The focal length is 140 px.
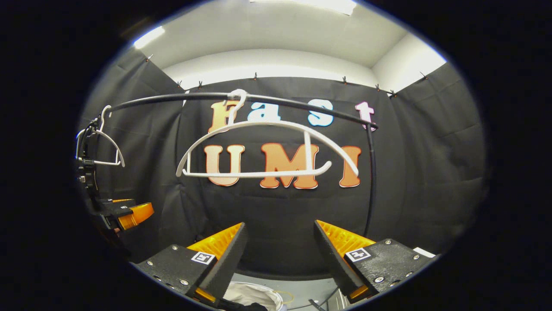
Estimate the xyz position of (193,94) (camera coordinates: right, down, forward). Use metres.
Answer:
(-0.185, -0.163, 0.237)

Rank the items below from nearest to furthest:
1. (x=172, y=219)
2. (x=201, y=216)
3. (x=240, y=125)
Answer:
(x=240, y=125) < (x=172, y=219) < (x=201, y=216)

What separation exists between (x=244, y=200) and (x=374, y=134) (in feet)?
3.77

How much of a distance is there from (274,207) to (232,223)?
360 millimetres

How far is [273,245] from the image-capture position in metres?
0.81

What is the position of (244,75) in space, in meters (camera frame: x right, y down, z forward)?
(-0.357, -1.047, 1.253)

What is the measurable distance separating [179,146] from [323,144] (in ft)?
3.83

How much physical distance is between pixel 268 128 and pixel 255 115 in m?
0.17

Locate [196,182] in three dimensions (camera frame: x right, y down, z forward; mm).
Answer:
(-686, 226, 1023)

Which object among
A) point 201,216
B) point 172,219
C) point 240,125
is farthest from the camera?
point 201,216

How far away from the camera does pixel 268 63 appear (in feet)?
4.54

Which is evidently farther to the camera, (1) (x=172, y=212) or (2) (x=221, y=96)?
(1) (x=172, y=212)

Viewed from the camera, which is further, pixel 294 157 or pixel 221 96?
pixel 294 157

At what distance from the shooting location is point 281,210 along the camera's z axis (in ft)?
2.82

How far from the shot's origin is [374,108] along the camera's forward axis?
36.17 inches

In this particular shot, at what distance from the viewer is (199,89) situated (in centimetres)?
110.8

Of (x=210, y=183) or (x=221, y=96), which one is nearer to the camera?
(x=221, y=96)

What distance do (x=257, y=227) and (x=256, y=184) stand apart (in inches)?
13.88

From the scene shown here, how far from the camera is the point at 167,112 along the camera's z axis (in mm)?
844

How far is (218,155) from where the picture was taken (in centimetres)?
101.5

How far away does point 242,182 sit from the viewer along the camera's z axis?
0.94 metres

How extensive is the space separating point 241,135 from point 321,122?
604mm

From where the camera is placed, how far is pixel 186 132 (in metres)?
1.00
